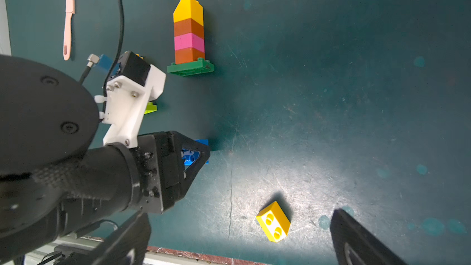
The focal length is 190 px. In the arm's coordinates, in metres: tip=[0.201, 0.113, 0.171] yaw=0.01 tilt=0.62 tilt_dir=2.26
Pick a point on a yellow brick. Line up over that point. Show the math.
Yellow brick: pixel (274, 221)
Going straight down, the gripper lands at: (289, 159)
Gap right in the image: about -0.013 m
Gap up in the image: about -0.065 m
Image right, in the arm's axes = (cos(yaw), sin(yaw)) = (cos(0.01), sin(0.01)) = (1.000, 0.010)
Image up, in the arm's axes = (-sin(yaw), cos(yaw)) = (-0.010, 1.000)
Move = gap right * image right + gap up * image up = -0.013 * (1.000, 0.010) + (-0.065) * (-0.010, 1.000) = (-0.012, -0.065) m
Goal = tip + move = (0.201, 0.113) + (-0.012, -0.065) = (0.189, 0.048) m
Length of the move = sqrt((-0.012)^2 + (-0.065)^2) = 0.066 m
Lined up already (within 0.02 m)? 0.066 >= 0.02, so no
